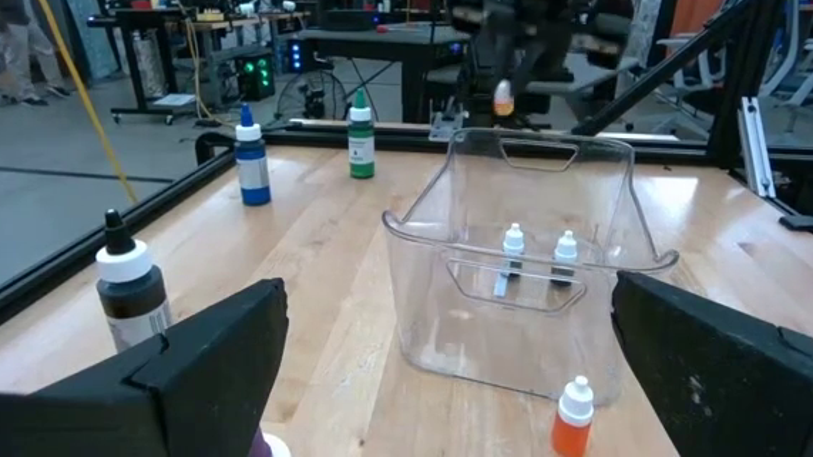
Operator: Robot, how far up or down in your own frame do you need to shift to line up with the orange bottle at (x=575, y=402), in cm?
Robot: 11.9 down
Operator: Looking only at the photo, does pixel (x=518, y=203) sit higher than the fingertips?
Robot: yes
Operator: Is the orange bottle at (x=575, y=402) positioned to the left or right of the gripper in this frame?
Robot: right
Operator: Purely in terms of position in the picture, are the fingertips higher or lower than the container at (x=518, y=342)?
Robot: higher
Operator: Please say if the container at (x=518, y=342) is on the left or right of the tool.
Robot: right
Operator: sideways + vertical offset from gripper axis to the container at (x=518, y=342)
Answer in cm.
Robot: 5.9 right, 11.7 down
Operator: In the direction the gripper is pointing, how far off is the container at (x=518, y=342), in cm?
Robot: 13.6
